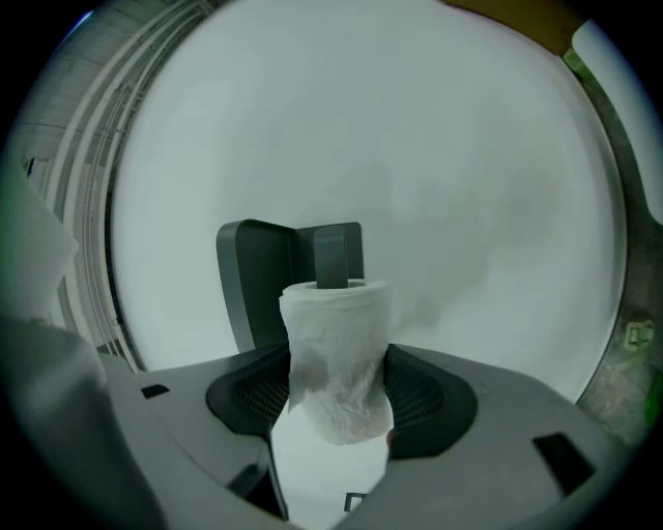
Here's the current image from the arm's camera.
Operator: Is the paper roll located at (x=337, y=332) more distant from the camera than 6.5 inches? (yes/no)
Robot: no
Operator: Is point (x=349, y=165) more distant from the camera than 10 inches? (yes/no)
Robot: no
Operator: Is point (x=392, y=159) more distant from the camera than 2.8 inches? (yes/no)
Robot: yes
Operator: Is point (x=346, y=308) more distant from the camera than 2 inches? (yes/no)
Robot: yes
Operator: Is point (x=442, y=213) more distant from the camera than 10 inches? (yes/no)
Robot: no
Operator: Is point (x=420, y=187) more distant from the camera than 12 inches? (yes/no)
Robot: no
